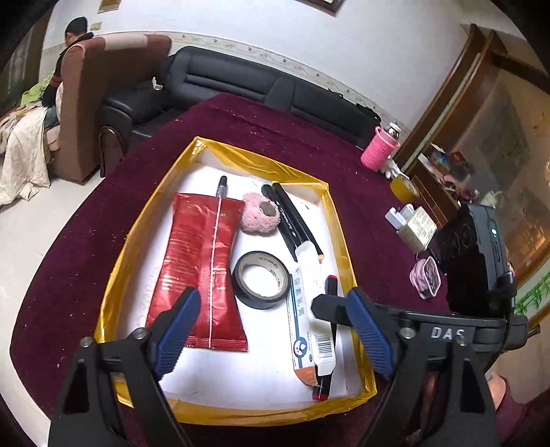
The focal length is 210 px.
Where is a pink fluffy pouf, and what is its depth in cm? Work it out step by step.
Position in the image: (260, 216)
Endpoints: (242, 213), (280, 214)
Size in the image = sqrt((280 - 242)**2 + (214 - 213)**2) = 38 px
Real size ~ 4.8 cm
Depth = focal length * real size / size in the image = 210 * 4.8 / 38 = 26.5 cm
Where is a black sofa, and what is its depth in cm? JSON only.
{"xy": [240, 89], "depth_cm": 124.3}
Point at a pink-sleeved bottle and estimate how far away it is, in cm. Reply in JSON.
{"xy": [380, 147], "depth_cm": 60.0}
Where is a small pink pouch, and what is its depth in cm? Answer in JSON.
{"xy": [428, 276], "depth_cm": 32.5}
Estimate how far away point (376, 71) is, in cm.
127.4
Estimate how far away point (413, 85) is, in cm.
128.5
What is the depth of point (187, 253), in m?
0.176
